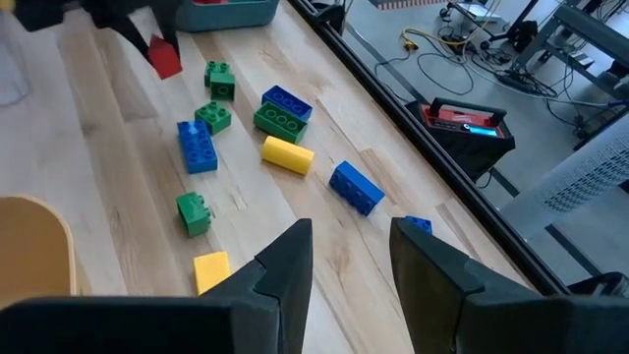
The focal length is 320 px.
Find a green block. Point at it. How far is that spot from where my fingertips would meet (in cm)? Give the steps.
Where the fingertips would meet: pixel (349, 233), depth ≈ 10.9 cm
Green block: pixel (191, 206), depth ≈ 30.7 cm
Ahead = object depth - fingertip depth = 30.7 - 10.9 = 19.8 cm
Right of the fingertips ≈ -13.3 cm
Down from the fingertips ≈ 0.9 cm
Straight-line distance = sqrt(ahead^2 + right^2 + down^2) = sqrt(19.8^2 + (-13.3)^2 + 0.9^2) = 23.9 cm
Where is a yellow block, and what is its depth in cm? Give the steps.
Pixel: (285, 153)
Edges: (263, 146), (309, 163)
Span in the image = sqrt((309 - 263)^2 + (163 - 146)^2) = 49 px
Physical span ≈ 5.9 cm
Distance = focal length * physical span / span in the image = 320 * 5.9 / 49 = 38.5 cm
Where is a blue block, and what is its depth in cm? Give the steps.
Pixel: (350, 183)
Edges: (334, 171), (374, 204)
Span in the image = sqrt((374 - 334)^2 + (204 - 171)^2) = 52 px
Physical span ≈ 6.1 cm
Distance = focal length * physical span / span in the image = 320 * 6.1 / 52 = 37.5 cm
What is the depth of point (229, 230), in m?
0.335
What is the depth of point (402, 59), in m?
2.524
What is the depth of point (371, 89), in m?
0.533
